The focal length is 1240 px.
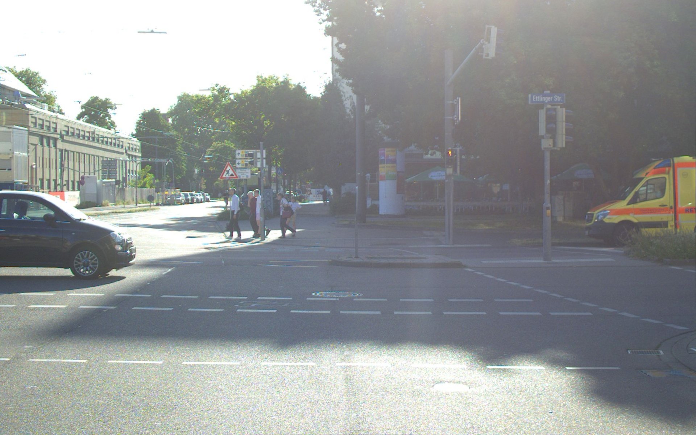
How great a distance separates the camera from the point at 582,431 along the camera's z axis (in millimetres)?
8496

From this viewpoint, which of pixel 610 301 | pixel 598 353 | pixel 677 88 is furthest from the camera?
pixel 677 88

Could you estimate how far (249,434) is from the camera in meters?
8.09

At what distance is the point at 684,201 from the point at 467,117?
24.4ft

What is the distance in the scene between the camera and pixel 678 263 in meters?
24.2

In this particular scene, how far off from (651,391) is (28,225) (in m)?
13.6

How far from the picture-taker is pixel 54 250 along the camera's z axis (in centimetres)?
2132

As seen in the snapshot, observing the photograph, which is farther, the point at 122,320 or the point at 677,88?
the point at 677,88

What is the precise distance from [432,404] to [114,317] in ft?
22.5

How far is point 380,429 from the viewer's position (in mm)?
8451

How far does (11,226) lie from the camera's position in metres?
21.2

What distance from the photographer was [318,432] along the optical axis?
8283 millimetres

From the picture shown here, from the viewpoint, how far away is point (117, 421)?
28.0 feet

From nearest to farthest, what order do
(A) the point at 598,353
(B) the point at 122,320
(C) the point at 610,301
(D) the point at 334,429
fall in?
(D) the point at 334,429 → (A) the point at 598,353 → (B) the point at 122,320 → (C) the point at 610,301

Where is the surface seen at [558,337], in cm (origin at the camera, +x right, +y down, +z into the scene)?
(240, 139, 1399)

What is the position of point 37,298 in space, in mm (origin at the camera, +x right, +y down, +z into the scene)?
(-4348, 1202, 17534)

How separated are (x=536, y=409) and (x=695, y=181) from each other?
29.4m

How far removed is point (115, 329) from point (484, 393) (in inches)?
216

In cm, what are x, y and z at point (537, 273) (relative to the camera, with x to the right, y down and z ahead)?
(351, 111, 2273)

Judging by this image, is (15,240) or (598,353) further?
(15,240)

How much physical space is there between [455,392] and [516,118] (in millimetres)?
34794

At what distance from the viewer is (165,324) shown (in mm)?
14670

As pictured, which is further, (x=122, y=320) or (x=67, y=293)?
(x=67, y=293)
